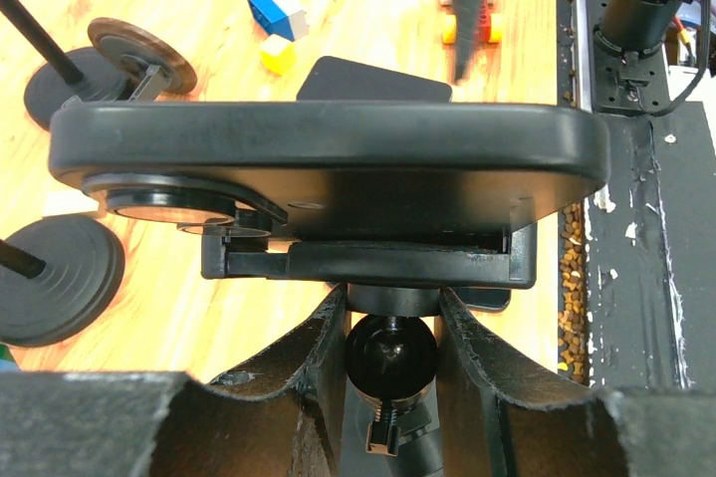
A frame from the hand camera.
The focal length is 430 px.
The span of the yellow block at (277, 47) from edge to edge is 34 millimetres.
